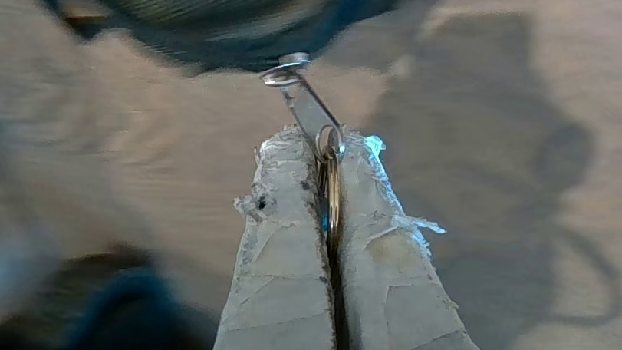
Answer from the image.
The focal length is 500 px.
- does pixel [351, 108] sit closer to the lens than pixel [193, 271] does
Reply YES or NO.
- YES.
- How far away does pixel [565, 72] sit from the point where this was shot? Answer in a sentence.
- It's roughly 0.257 m from the lens.
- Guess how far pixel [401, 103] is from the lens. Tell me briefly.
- Approximately 0.296 m.
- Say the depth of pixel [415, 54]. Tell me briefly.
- About 0.280 m from the camera.
